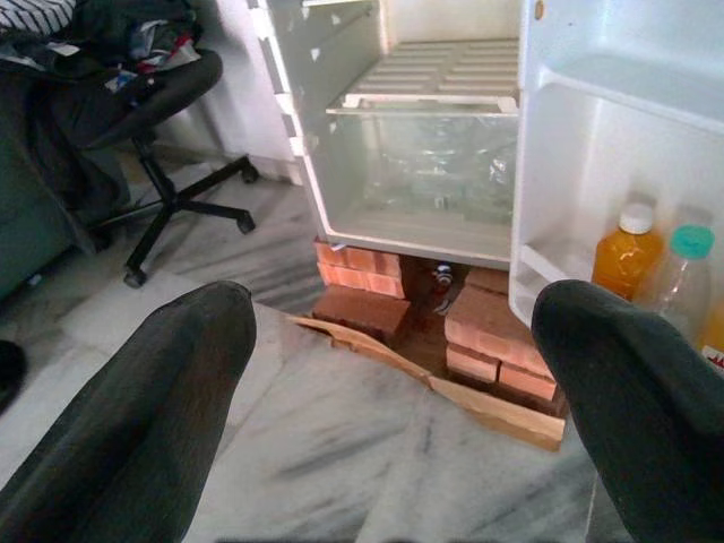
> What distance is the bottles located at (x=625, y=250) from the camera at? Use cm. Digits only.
46.3
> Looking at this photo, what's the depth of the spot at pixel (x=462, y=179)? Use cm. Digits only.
81.4
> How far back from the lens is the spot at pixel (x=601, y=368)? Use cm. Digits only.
7.7
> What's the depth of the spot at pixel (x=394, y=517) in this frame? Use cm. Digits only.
74.9
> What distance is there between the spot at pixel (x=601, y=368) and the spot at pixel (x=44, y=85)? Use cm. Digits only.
121.3
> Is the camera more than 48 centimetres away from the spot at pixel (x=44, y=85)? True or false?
True
